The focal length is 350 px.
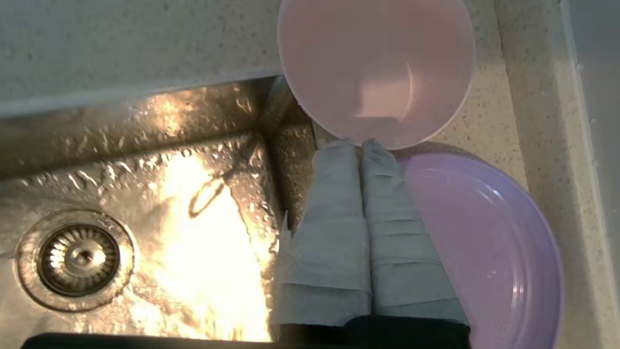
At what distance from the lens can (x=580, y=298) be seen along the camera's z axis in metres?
0.27

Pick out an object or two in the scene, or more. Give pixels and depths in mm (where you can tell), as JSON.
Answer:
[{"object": "lilac plate", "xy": [486, 250], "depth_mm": 267}, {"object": "pale pink bowl", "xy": [377, 57]}]

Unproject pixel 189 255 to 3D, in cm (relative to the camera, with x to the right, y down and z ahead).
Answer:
(-15.8, 10.7, 45.6)

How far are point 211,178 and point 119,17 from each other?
0.26 meters

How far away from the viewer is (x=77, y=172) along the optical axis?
1.391 feet

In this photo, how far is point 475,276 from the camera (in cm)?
26.7

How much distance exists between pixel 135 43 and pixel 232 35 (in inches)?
2.51

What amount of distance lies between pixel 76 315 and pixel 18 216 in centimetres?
13.7

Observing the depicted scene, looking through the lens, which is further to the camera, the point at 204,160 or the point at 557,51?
the point at 204,160

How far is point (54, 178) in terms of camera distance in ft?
1.37

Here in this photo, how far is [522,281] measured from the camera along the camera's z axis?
273 mm

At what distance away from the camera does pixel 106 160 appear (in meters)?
0.43

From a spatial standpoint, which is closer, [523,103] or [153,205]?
[523,103]

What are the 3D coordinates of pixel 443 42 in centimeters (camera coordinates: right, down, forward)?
(9.0, -8.9, 22.6)

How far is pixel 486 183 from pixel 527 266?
8.2 centimetres

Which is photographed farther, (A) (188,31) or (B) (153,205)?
(B) (153,205)

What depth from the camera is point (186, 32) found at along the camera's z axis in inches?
9.33

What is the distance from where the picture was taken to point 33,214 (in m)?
0.42
